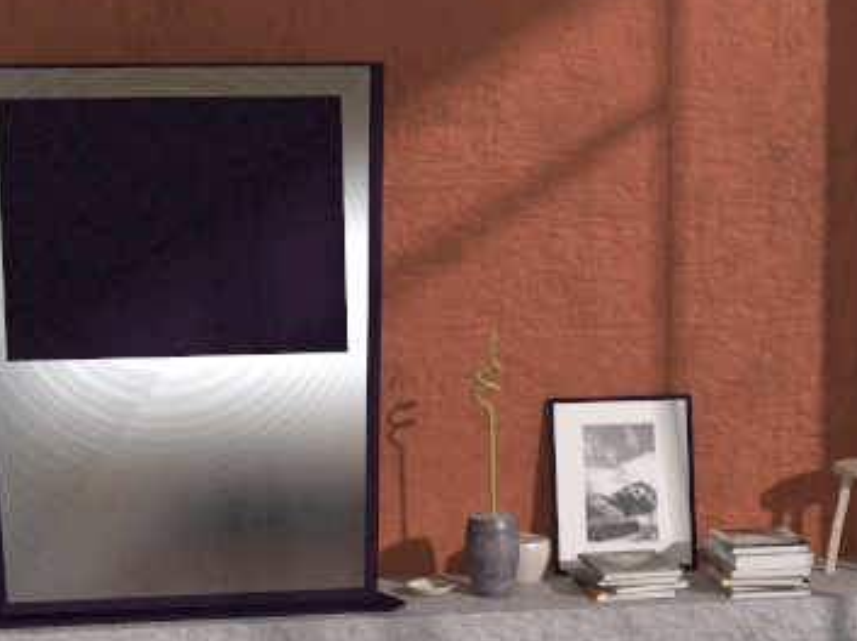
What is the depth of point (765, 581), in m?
6.54
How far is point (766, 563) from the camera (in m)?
6.56
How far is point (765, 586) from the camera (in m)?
6.58
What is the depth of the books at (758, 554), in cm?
656.8
